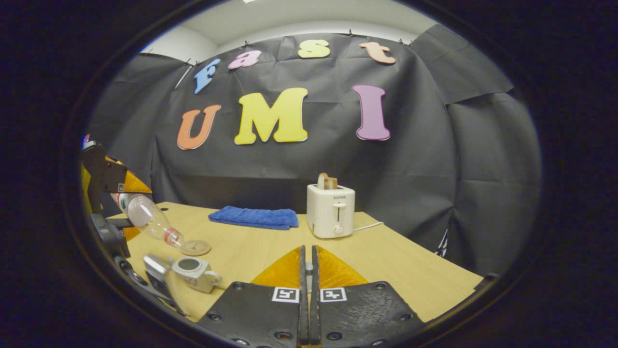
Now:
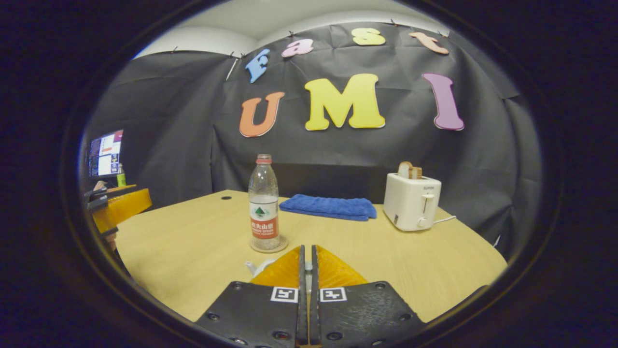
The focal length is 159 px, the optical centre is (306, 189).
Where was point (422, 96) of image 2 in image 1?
[348, 108]
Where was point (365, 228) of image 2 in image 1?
[285, 237]
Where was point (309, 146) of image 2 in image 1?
[237, 159]
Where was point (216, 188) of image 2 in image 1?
[156, 200]
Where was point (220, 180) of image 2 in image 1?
[160, 191]
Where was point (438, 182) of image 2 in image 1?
[351, 192]
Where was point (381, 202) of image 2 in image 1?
[305, 212]
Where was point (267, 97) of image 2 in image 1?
[205, 110]
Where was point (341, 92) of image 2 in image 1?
[270, 106]
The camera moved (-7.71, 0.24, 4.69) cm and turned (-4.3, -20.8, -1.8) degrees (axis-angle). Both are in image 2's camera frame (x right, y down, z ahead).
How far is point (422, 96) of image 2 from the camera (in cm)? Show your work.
Match in image 1: (348, 108)
Lens distortion: too large to triangulate
Depth by eye ≈ 42.1 cm
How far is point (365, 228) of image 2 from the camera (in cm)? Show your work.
Match in image 1: (285, 237)
Lens distortion: too large to triangulate
Depth by eye ≈ 44.0 cm
